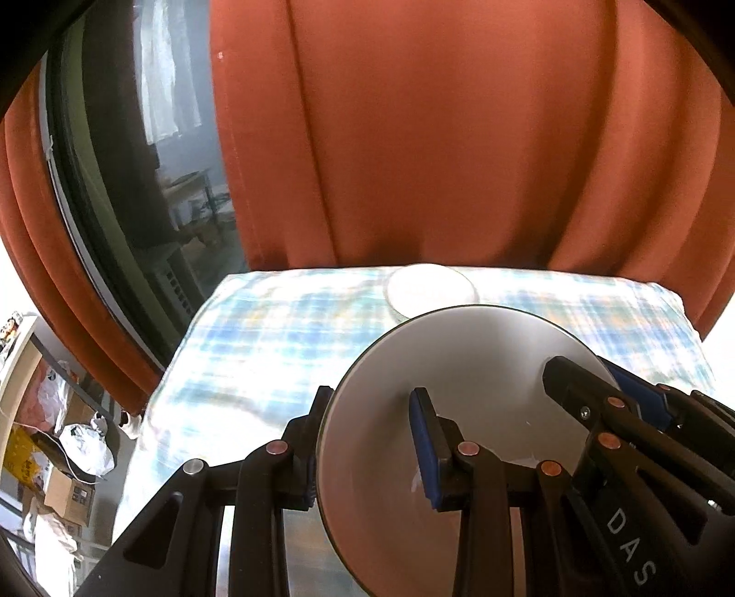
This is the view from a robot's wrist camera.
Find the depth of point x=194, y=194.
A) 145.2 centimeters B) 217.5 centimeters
A
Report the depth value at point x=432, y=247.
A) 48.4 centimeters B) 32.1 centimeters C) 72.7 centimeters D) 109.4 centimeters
A
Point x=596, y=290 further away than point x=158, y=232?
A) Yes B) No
B
